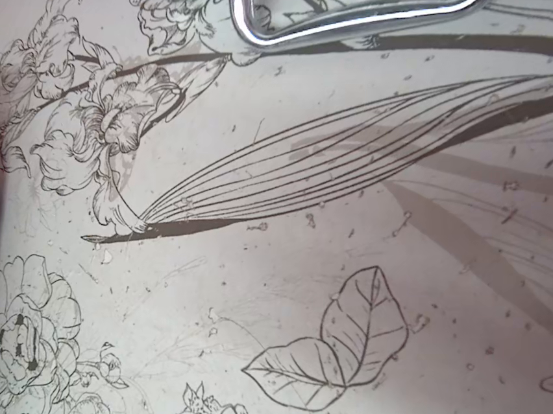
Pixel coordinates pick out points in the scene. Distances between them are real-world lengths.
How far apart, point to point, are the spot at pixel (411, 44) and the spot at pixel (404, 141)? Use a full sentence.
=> The segment joining the spot at pixel (411, 44) and the spot at pixel (404, 141) has a length of 0.038 metres.
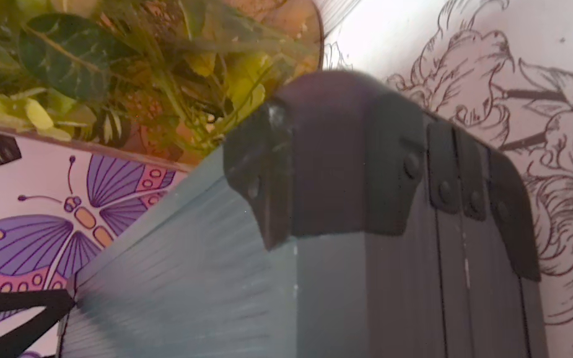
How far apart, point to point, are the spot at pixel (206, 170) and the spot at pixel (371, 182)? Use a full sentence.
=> The segment joining the spot at pixel (206, 170) and the spot at pixel (371, 182) has a length of 0.070 metres.
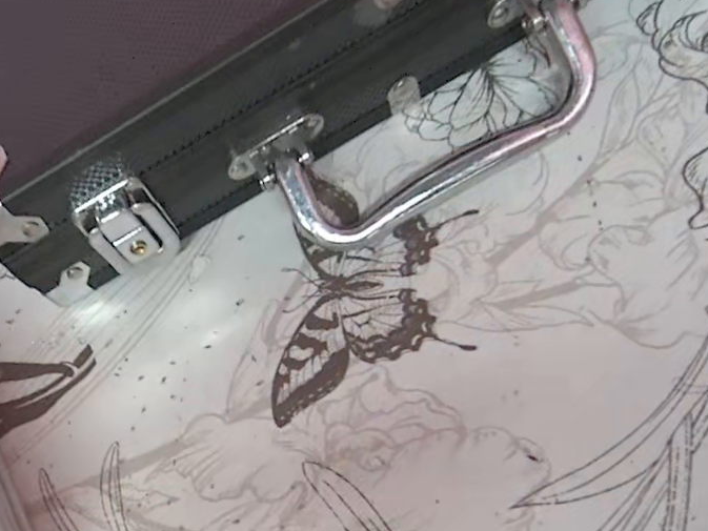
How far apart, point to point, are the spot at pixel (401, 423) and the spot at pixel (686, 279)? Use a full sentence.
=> The segment joining the spot at pixel (401, 423) and the spot at pixel (686, 279) has a length of 0.091 metres.
